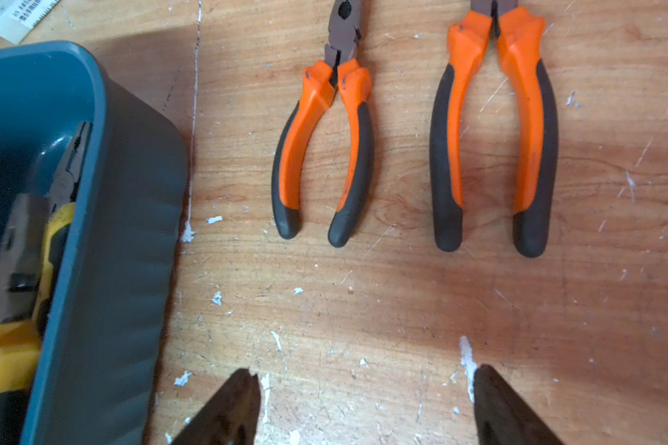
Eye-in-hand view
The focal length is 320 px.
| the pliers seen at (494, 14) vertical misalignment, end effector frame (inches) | 4 up |
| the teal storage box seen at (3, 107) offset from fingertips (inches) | 9 left; 2 up; 6 forward |
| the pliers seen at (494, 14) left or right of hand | right |
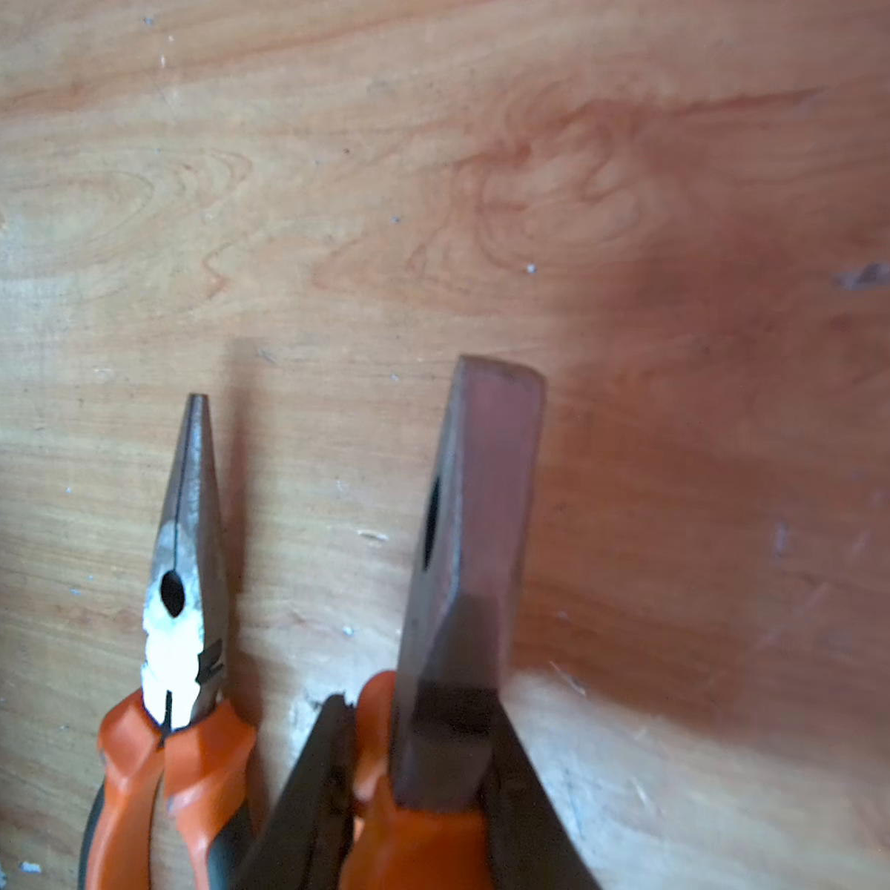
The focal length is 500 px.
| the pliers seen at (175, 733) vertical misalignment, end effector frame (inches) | 1 down |
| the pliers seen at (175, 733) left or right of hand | left |
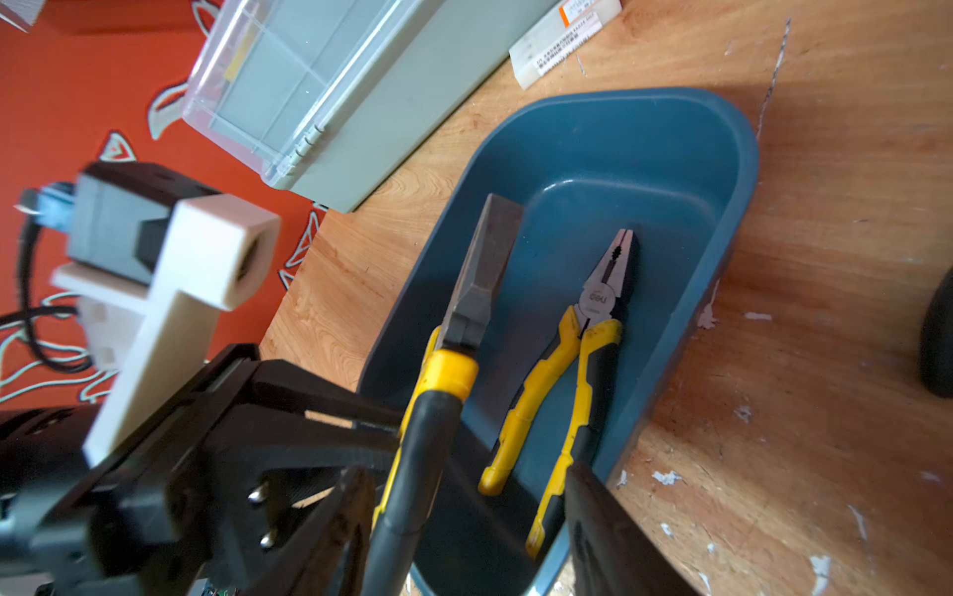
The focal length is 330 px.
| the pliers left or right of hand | right |
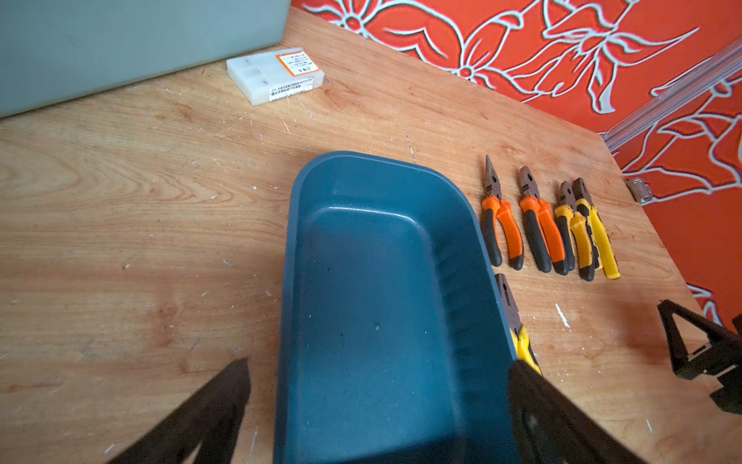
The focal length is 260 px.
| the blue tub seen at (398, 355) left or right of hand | right |
